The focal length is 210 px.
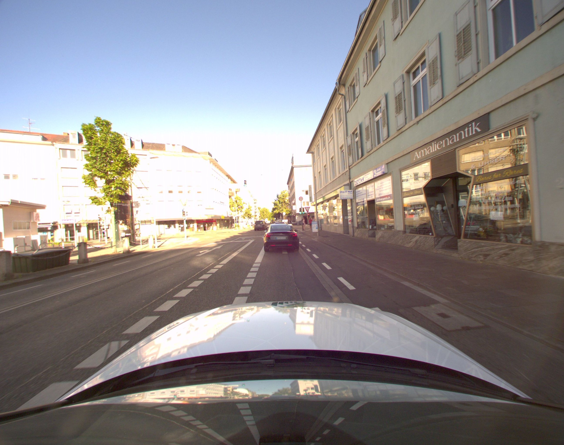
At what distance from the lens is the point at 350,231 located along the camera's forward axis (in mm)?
15927

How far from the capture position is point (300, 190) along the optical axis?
57.9 meters

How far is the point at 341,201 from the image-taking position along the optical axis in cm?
1746

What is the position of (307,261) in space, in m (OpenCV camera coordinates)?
(0.84, 1.54, 8.14)

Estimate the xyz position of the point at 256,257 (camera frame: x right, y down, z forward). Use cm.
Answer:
(-128, 158, 928)

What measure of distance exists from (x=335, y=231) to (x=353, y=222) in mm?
4794

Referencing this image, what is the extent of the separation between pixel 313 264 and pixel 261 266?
72.6 inches

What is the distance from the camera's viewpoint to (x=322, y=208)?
24.6 metres

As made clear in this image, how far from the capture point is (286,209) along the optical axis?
61.1 meters

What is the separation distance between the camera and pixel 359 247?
396 inches

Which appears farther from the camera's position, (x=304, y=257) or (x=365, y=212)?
(x=365, y=212)

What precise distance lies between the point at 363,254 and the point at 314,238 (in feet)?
26.9

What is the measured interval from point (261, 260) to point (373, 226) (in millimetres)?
7482

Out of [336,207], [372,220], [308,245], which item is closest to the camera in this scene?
[308,245]

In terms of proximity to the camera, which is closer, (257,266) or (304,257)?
(257,266)

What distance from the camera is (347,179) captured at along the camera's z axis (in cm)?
1572

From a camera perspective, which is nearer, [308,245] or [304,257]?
[304,257]

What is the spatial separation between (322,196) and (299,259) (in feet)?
55.0

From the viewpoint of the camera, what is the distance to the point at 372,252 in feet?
27.9

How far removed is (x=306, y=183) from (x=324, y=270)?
53.2 m

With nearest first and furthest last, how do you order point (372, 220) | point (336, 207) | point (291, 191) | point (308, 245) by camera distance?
point (308, 245), point (372, 220), point (336, 207), point (291, 191)

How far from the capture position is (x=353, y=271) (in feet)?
19.8

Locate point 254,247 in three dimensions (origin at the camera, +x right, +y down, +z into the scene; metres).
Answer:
(-2.00, 1.65, 13.26)
